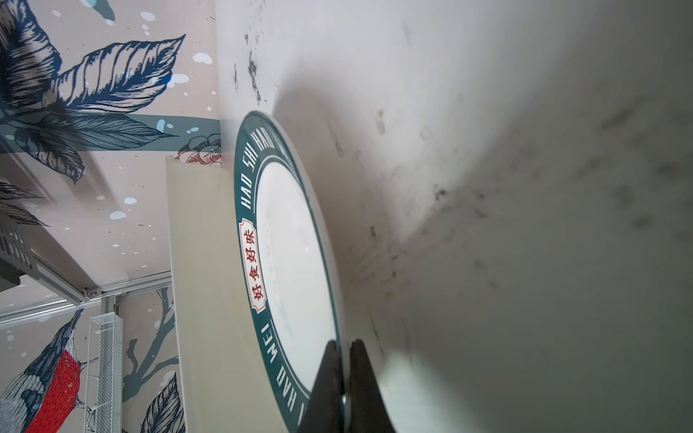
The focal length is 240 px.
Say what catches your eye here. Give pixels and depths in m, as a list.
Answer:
- green-rimmed plate (292,244): 0.162 m

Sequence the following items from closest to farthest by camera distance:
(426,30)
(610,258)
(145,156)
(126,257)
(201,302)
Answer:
(610,258) → (426,30) → (201,302) → (145,156) → (126,257)

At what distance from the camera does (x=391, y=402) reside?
10.6cm

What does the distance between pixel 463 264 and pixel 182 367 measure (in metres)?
0.245

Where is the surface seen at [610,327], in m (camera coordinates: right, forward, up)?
(0.047, 0.043, -0.019)

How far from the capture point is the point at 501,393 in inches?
2.45

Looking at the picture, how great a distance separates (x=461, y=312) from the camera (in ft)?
0.227

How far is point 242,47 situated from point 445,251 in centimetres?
27.7

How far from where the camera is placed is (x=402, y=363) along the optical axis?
3.76 inches

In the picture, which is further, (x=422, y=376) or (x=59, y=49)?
(x=59, y=49)

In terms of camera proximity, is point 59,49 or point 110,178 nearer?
point 59,49

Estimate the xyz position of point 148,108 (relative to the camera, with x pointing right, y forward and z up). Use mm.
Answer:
(-356, 438, 176)

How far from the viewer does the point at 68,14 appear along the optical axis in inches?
12.39

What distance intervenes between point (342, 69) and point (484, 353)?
0.349 feet

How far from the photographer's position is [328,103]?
0.116 m

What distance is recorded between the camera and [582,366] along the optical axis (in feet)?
0.156

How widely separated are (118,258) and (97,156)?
39.3 centimetres

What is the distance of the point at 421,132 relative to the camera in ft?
0.238
